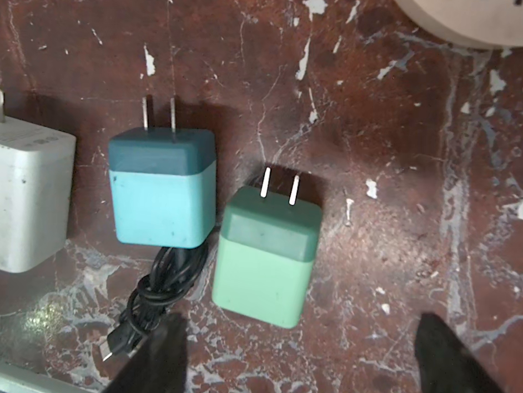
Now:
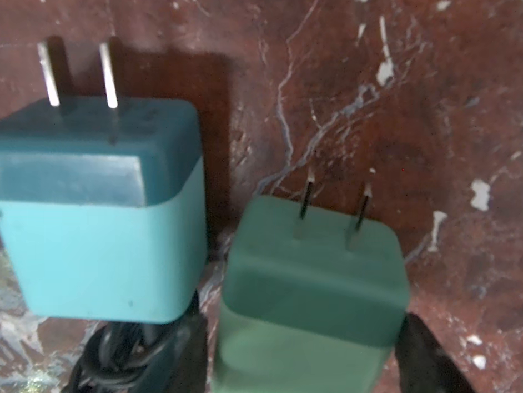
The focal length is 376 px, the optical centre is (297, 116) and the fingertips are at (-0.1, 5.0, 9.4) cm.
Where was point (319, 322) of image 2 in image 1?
[271, 246]
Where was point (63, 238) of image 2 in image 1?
[144, 192]
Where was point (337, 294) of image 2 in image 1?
[280, 229]
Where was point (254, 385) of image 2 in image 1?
[236, 291]
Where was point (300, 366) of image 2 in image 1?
[262, 276]
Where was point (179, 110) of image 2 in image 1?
[205, 133]
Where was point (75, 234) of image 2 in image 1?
[150, 190]
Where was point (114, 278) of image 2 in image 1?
[166, 217]
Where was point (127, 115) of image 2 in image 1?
[179, 133]
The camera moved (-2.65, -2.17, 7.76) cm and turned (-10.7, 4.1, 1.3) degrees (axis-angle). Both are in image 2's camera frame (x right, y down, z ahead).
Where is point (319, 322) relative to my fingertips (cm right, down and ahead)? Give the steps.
Match in image 1: (271, 246)
Lens distortion: small
Without the rotation = (271, 246) rotated by (10.7, -4.1, -1.3) degrees = (248, 173)
Shift in y = 173 - 322 = -149 px
Pixels from centre = 173 - 116 = 57 px
Depth = (focal length * move down - pixels from centre * move ahead) / shift = (376 * (-2.17) - 57 * 7.76) / (-149) = (-815.92 - 442.32) / (-149) = -1258.24 / (-149) = 8.4 cm
Right of the camera ≈ 0.5 cm
Down from the camera ≈ 4.3 cm
From the fingertips = (right, down, depth) - fingertips = (0.5, 4.3, 8.4) - (-0.1, 5.0, 9.4) = (0.6, -0.7, -1.0) cm
Between the fingers? maybe
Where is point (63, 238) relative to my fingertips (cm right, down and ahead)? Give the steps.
Match in image 1: (144, 192)
Lens distortion: small
Without the rotation = (144, 192) rotated by (10.7, -4.1, -1.3) degrees = (116, 126)
Shift in y = 126 - 238 = -112 px
Pixels from centre = 126 - 116 = 10 px
Depth = (focal length * move down - pixels from centre * move ahead) / shift = (376 * (-2.17) - 10 * 7.76) / (-112) = (-815.92 - 77.6) / (-112) = -893.52 / (-112) = 8.0 cm
Right of the camera ≈ -5.0 cm
Down from the camera ≈ 2.4 cm
From the fingertips = (right, down, depth) - fingertips = (-5.0, 2.4, 8.0) - (-0.1, 5.0, 9.4) = (-4.9, -2.6, -1.4) cm
Between the fingers? no
